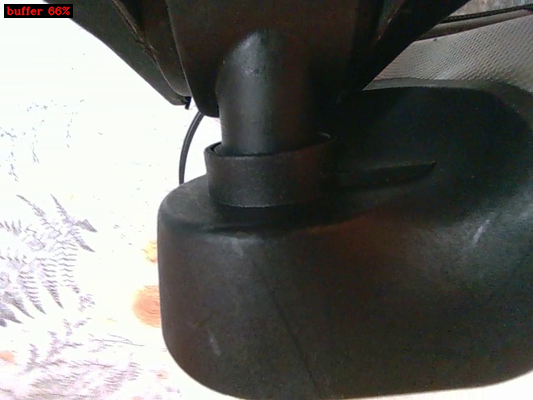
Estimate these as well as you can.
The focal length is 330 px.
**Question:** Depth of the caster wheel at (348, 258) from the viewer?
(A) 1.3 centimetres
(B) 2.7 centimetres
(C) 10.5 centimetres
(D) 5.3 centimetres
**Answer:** D

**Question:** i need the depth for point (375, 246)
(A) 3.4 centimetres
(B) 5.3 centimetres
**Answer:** B

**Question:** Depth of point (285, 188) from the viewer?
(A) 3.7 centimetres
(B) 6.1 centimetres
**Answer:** B

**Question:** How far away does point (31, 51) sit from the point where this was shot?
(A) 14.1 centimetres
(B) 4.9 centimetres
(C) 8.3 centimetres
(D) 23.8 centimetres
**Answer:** D

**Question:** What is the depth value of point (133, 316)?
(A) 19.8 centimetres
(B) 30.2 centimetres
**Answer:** B

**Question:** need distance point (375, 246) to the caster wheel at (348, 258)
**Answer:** 0.5 centimetres.

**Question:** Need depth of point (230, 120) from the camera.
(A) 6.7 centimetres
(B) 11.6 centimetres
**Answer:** A

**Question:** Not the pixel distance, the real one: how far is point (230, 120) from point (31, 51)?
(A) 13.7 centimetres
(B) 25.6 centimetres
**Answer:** B

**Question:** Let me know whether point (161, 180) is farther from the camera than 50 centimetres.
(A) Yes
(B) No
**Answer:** B

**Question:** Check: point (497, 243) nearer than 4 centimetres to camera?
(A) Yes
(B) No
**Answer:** B

